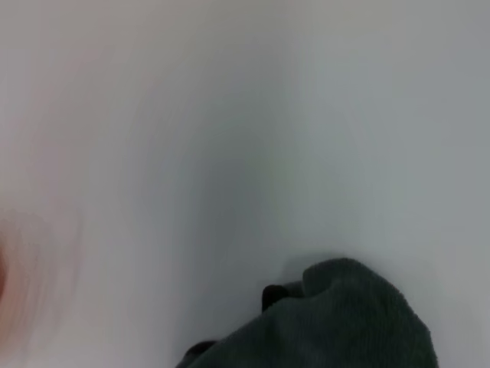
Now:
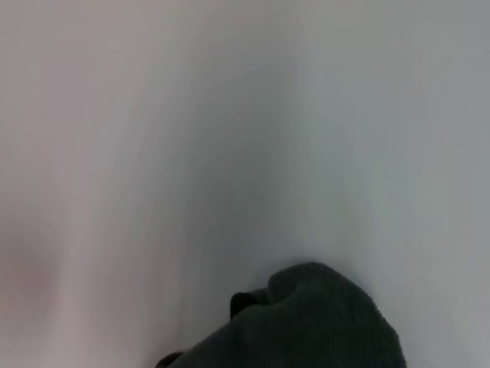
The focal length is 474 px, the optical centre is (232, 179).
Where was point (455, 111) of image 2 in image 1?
[487, 114]
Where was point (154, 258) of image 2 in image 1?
[185, 249]
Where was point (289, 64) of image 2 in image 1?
[324, 61]
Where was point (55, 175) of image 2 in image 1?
[90, 164]
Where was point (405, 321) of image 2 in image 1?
[431, 318]
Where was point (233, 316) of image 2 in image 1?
[266, 308]
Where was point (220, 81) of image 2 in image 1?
[255, 77]
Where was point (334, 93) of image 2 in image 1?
[368, 93]
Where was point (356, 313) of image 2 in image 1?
[390, 308]
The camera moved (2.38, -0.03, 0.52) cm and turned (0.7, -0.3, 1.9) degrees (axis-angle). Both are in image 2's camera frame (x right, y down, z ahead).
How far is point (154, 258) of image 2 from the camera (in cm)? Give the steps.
Match in image 1: (185, 249)
Lens distortion: small
Without the rotation = (185, 249) rotated by (-0.7, 0.3, -1.9) degrees = (190, 256)
Parallax in x = 190 - 154 = 36 px
Pixels from centre = 190 - 232 = -42 px
Depth = (focal length × move right - pixels from centre × move ahead) / parallax = (474 × 2.38 - (-42) × 0.52) / 36 = (1128.12 - (-21.84)) / 36 = 1149.96 / 36 = 31.9 cm
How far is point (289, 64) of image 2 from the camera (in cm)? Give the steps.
Match in image 1: (324, 61)
Lens distortion: small
Without the rotation = (324, 61) rotated by (-0.7, 0.3, -1.9) degrees = (322, 64)
Parallax in x = 322 - 289 = 33 px
Pixels from centre = 322 - 232 = 90 px
Depth = (focal length × move right - pixels from centre × move ahead) / parallax = (474 × 2.38 - 90 × 0.52) / 33 = (1128.12 - 46.8) / 33 = 1081.32 / 33 = 32.8 cm
